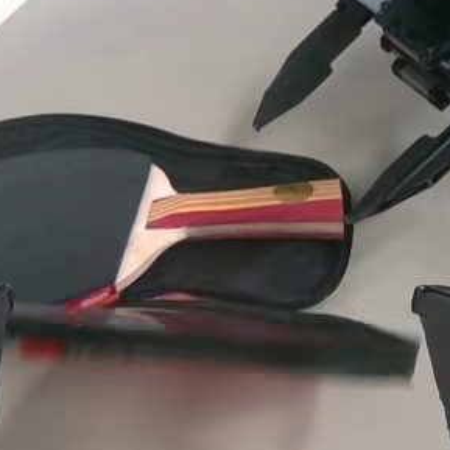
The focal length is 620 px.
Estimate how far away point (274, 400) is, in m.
0.24
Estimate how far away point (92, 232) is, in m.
0.34
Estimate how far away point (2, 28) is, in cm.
57.7
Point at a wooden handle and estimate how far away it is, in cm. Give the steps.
Pixel: (305, 209)
Endpoints: (150, 208), (343, 208)
Size in pixels = 343 - 150 = 193 px
Real size ≈ 10.1 cm
Distance from the camera = focal length · real size / size in pixels = 620 · 10.1 / 193 = 32.4 cm
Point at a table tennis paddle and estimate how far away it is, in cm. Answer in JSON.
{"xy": [56, 225], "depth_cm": 34.7}
